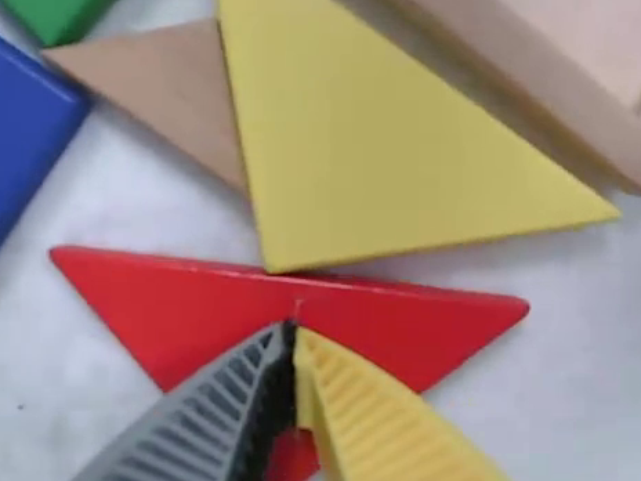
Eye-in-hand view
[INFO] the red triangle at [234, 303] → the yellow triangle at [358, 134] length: 4.1 centimetres
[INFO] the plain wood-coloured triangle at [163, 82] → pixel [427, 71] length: 5.1 centimetres
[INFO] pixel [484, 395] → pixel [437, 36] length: 7.2 centimetres
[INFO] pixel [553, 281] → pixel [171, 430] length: 7.7 centimetres
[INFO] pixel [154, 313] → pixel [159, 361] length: 1.0 centimetres
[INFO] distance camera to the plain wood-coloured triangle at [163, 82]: 12.1 centimetres
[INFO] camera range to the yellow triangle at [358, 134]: 11.6 centimetres
